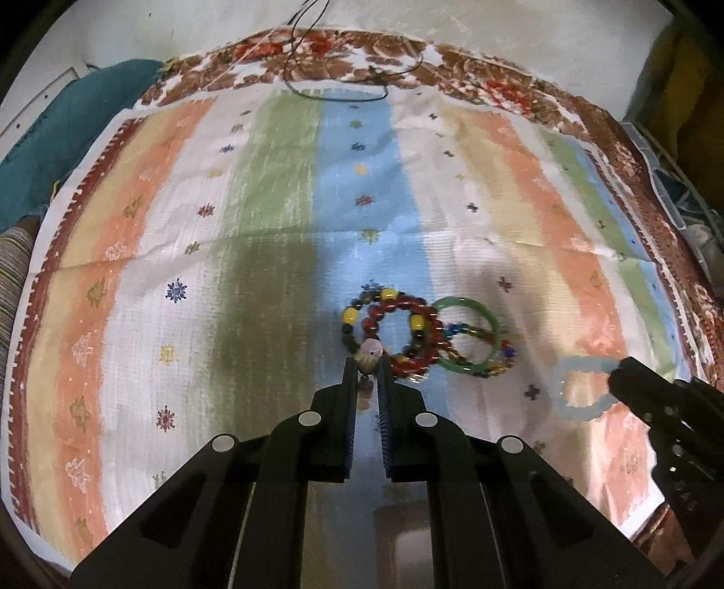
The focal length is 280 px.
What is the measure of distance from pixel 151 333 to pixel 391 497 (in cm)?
24.8

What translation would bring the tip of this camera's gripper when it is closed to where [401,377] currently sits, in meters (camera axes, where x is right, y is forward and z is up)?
(0.028, 0.084, -0.027)

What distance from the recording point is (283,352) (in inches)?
8.50

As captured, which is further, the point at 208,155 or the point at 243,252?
the point at 208,155

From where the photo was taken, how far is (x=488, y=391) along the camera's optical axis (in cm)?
22.0

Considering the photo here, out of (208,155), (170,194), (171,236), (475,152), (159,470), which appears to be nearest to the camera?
(159,470)

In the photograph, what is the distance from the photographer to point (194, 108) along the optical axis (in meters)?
0.370

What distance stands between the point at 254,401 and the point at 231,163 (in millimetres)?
296

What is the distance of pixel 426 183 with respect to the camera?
0.325m

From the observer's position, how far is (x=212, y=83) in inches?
16.22

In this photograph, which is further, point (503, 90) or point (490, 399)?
point (503, 90)

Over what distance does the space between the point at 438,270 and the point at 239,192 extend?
24.1cm

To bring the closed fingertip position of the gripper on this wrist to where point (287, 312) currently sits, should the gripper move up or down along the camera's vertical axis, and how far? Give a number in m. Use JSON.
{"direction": "up", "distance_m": 0.023}

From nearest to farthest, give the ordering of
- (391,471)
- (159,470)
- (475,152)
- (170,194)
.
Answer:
(391,471), (159,470), (170,194), (475,152)

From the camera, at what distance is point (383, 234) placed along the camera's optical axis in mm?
279

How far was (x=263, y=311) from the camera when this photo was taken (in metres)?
0.229

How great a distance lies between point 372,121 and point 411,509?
1.628 ft

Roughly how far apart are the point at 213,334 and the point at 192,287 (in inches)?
2.11

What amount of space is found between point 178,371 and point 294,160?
10.99 inches

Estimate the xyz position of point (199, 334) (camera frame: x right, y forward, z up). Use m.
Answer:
(-0.144, 0.208, -0.030)

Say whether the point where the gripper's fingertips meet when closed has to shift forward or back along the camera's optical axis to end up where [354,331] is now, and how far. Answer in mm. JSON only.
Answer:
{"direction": "forward", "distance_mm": 103}

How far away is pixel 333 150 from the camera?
0.335 m

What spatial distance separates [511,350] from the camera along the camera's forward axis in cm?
23.7

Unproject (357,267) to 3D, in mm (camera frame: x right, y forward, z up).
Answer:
(-9, 259, 30)

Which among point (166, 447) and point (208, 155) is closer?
point (166, 447)

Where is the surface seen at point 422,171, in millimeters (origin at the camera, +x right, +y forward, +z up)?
(74, 336, 169)

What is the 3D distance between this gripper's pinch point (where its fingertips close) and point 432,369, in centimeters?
11.3
